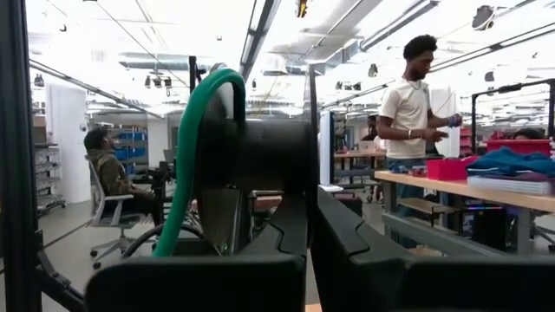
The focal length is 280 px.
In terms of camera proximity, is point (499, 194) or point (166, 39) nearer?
point (499, 194)

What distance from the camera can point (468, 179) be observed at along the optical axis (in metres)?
1.268

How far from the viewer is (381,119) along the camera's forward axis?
2.140 m

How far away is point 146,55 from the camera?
18.155 feet

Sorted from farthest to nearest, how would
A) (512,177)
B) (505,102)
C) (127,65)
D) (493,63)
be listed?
1. (127,65)
2. (493,63)
3. (505,102)
4. (512,177)

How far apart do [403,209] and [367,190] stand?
10.331ft

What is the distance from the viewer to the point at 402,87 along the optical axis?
2.123m

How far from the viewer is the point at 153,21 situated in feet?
15.073

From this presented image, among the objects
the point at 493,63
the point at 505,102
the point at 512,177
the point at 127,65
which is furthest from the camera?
the point at 127,65

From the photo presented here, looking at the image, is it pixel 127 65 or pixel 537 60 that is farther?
pixel 127 65

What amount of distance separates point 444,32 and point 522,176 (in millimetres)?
4565

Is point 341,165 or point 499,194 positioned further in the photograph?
point 341,165

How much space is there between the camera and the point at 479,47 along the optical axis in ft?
16.262

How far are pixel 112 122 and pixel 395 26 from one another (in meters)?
5.484

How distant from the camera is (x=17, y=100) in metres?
0.456

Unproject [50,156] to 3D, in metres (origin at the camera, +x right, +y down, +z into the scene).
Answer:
(-4.078, 0.031, 5.019)

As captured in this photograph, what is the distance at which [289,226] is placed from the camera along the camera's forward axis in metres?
0.071

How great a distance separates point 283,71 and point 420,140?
402.4 cm

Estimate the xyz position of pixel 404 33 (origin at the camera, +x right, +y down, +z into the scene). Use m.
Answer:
(2.201, -2.080, 4.762)

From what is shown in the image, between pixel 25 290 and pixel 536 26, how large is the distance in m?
6.075

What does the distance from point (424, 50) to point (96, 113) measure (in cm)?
581.4

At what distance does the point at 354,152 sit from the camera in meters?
4.957

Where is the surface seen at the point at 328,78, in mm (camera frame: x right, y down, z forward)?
(1081, -1583, 5803)
